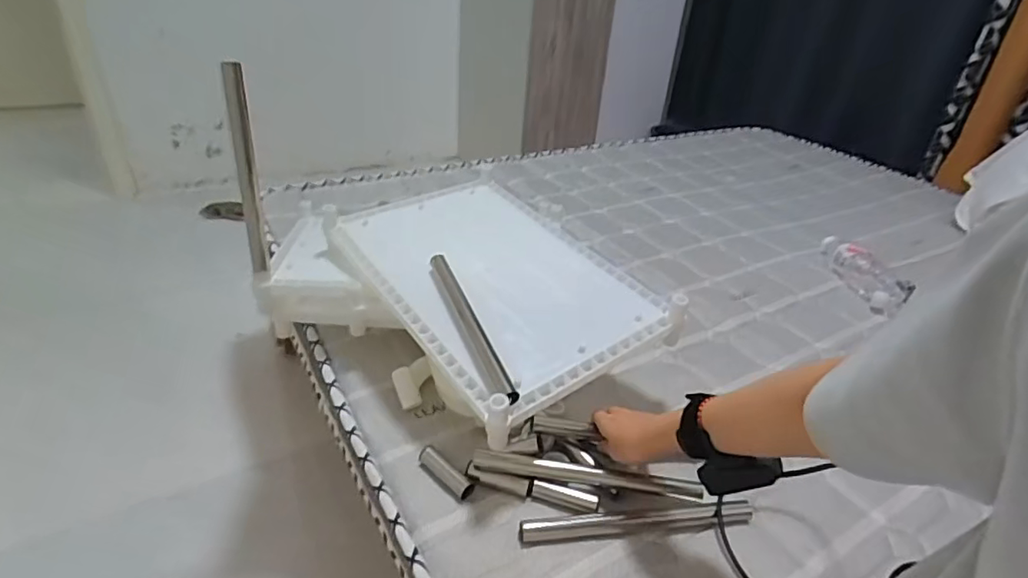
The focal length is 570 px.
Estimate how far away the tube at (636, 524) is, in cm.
60.6
